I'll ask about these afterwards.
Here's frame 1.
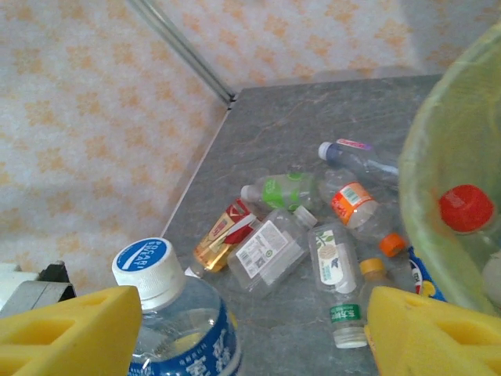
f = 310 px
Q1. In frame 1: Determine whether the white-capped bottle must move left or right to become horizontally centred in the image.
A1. left

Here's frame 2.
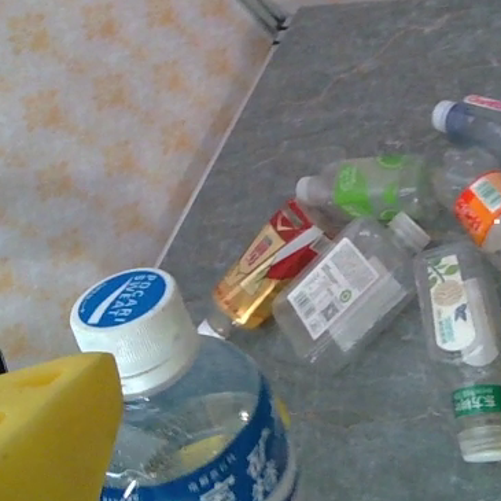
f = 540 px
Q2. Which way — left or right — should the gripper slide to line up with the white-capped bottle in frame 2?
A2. right

